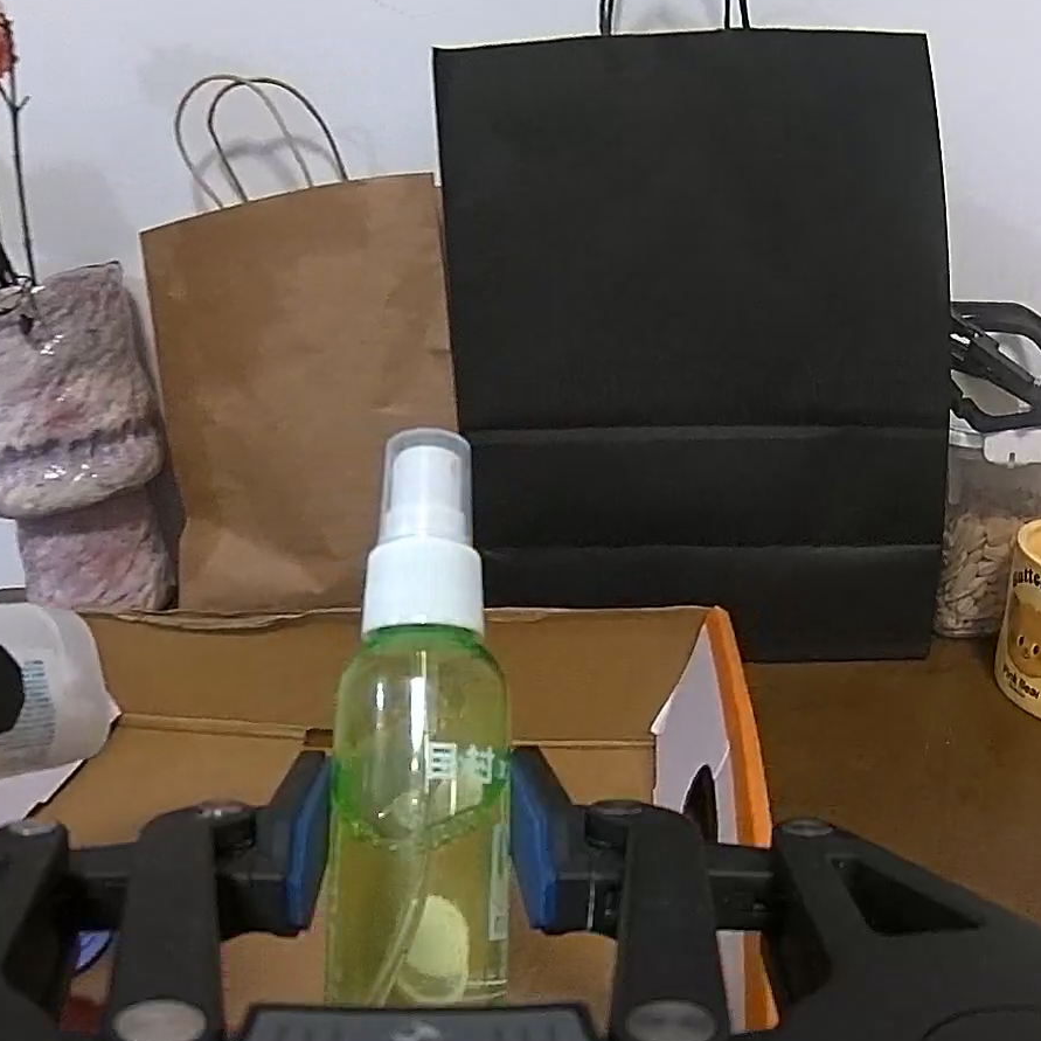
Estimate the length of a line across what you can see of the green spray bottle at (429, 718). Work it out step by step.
Actual size ≈ 2.7 cm
Endpoints: (336, 716), (507, 720)
Apparent size = √((507 - 336)² + (720 - 716)²) = 171 px
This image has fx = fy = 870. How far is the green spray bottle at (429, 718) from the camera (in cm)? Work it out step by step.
Depth = focal length · actual size / apparent size = 870 · 2.7 / 171 = 13.7 cm
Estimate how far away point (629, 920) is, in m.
0.073
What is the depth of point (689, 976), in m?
0.063
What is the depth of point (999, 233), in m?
0.426
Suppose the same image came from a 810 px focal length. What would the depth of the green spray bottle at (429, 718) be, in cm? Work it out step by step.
Depth = focal length · actual size / apparent size = 810 · 2.7 / 171 = 12.8 cm
